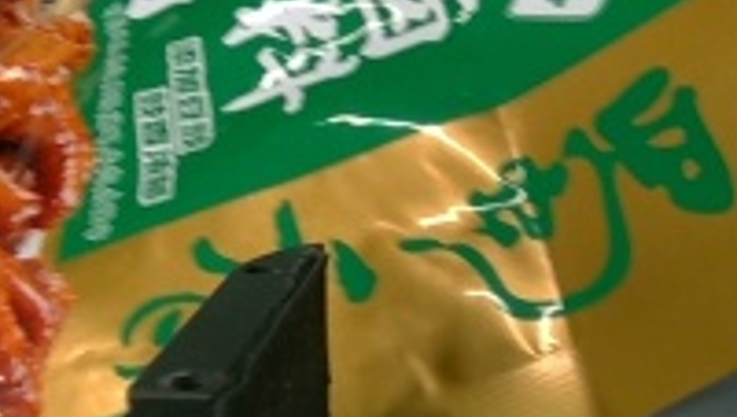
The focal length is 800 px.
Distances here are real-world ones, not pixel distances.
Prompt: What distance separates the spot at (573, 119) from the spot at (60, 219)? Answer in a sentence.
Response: They're about 9.5 centimetres apart.

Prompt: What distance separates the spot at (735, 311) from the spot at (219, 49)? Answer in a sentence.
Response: They're about 11.0 centimetres apart.

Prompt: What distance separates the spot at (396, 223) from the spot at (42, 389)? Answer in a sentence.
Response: They're about 6.5 centimetres apart.

